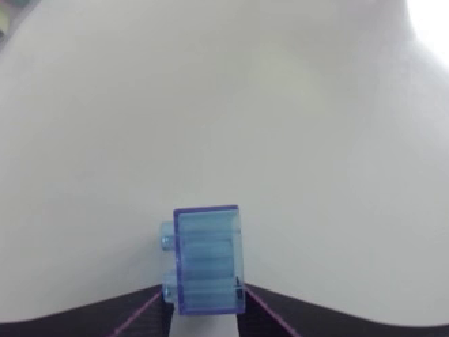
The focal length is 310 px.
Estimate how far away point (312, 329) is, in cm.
5.4
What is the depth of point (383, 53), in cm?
13.4
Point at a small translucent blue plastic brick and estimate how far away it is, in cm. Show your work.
Location: (203, 286)
Edges: (199, 208), (205, 314)
Span in pixels = √((205 − 199)² + (314 − 208)²) = 106 px
Actual span ≈ 3.3 cm
Depth = focal length × actual span ÷ span in pixels = 310 × 3.3 ÷ 106 = 9.7 cm
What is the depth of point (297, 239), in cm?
12.3
